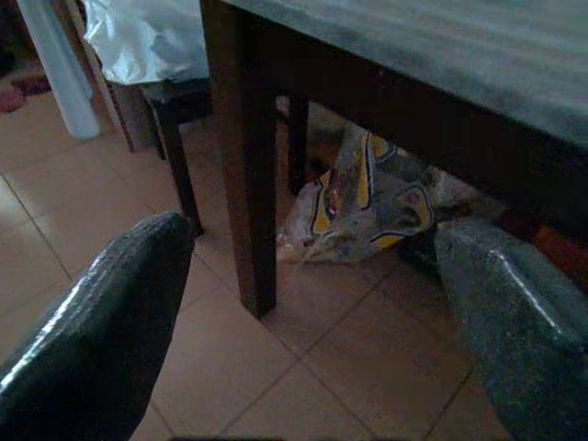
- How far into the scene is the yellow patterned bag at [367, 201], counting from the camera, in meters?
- About 0.794 meters.
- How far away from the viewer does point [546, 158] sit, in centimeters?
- About 21.8 centimeters.
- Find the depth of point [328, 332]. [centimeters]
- About 87.0 centimeters.
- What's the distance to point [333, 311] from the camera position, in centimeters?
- About 90.4 centimeters.
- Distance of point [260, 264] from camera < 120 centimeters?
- Yes.
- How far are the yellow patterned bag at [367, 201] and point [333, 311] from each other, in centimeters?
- About 29.2 centimeters.
